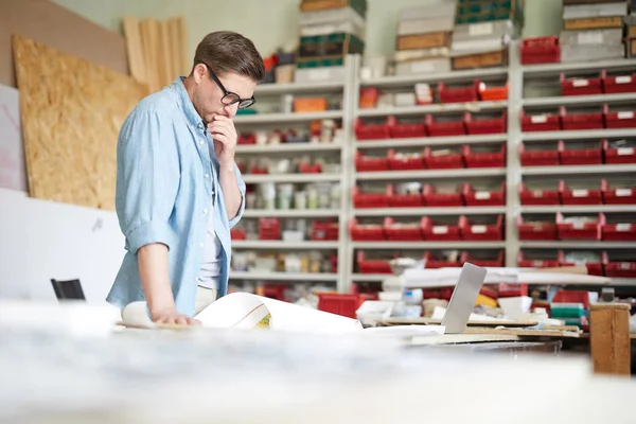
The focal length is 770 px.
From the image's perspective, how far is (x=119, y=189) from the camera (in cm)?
180

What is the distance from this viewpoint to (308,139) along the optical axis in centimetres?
594

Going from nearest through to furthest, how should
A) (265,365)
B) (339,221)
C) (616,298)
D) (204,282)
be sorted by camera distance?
(265,365) < (204,282) < (616,298) < (339,221)

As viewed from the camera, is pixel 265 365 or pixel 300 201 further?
pixel 300 201

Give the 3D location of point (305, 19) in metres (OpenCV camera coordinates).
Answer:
(-0.09, -1.46, 5.87)

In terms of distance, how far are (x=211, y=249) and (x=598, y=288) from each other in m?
3.76

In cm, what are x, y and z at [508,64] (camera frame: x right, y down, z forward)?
(132, -103, 538)

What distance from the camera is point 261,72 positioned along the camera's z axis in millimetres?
1985

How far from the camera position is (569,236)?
5004mm

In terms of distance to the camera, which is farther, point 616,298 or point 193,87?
point 616,298

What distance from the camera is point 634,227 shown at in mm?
4871

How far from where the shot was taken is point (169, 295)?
5.20 feet

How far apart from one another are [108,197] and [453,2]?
2.89 m

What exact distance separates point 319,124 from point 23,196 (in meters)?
2.27

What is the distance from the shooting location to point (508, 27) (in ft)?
17.4

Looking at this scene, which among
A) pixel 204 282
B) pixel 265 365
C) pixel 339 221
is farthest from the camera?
pixel 339 221

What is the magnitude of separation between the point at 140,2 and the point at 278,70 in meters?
1.55

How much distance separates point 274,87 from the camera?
599 centimetres

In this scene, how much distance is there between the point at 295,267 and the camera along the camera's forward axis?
5.81 metres

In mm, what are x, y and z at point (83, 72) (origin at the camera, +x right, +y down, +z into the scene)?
(-1630, -968, 5367)

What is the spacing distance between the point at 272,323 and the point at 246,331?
54 centimetres

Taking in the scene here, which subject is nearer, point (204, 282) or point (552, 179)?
point (204, 282)

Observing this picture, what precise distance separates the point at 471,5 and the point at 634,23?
3.56 ft
